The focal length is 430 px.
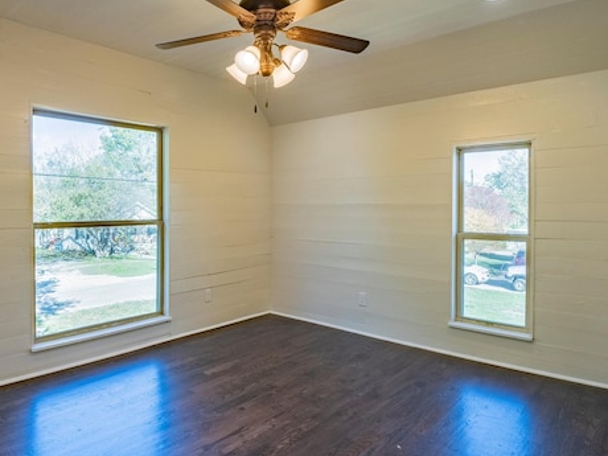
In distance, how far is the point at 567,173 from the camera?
344cm

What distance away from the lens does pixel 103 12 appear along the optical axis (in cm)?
276

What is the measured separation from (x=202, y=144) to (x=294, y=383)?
2.46 m

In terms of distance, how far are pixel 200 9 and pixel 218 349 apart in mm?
2772

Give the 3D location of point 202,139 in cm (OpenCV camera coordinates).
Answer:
(-104, -91, 430)

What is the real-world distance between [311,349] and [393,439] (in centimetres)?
151

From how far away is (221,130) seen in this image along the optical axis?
14.7 ft

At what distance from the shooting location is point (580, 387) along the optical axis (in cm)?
337

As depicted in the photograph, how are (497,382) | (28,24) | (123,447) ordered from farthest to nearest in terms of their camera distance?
(497,382)
(28,24)
(123,447)

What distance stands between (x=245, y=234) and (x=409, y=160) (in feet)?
6.30

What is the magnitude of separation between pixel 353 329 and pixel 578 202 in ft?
7.46

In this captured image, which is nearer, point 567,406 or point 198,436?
point 198,436

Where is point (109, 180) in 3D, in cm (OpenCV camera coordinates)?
(-170, -42, 359)

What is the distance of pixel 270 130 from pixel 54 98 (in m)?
2.53

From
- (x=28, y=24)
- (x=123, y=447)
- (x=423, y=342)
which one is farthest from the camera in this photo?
(x=423, y=342)

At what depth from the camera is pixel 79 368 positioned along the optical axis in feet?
10.8

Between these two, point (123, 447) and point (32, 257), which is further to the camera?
point (32, 257)

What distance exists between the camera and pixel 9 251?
292 centimetres

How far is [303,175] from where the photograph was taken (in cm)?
491

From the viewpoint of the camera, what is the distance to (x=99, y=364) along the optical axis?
3.41 metres

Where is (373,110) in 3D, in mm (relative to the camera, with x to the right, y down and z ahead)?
(672, -1171, 4343)

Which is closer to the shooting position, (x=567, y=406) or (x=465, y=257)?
(x=567, y=406)

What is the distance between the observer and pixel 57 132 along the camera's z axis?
321 cm
